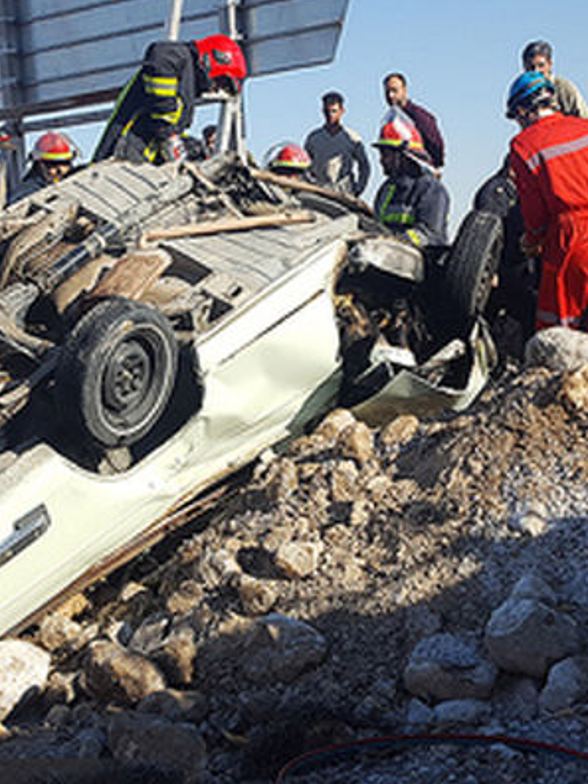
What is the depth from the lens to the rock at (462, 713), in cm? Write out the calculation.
Edges: (433, 713), (491, 713)
Actual size across the view ≈ 18.7 cm
Size in pixels = 491 − 433 = 58 px
Focal length ≈ 1260 px
Depth = focal length × actual size ÷ size in pixels = 1260 × 18.7 ÷ 58 = 406.2 cm
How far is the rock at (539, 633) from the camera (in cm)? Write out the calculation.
Edges: (482, 643), (583, 643)
Actual size across the view ≈ 33.1 cm
Size in pixels = 583 − 482 = 101 px
Depth = focal length × actual size ÷ size in pixels = 1260 × 33.1 ÷ 101 = 412.9 cm
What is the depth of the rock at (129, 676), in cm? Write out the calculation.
Edges: (86, 649), (166, 690)
Actual size across the view ≈ 32.4 cm
Size in pixels = √((166 − 86)² + (690 − 649)²) = 90 px
Depth = focal length × actual size ÷ size in pixels = 1260 × 32.4 ÷ 90 = 453.6 cm
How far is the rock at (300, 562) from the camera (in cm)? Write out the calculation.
Edges: (273, 560), (320, 560)
Actual size across the view ≈ 19.0 cm
Size in pixels = 320 − 273 = 47 px
Depth = focal length × actual size ÷ size in pixels = 1260 × 19.0 ÷ 47 = 509.4 cm
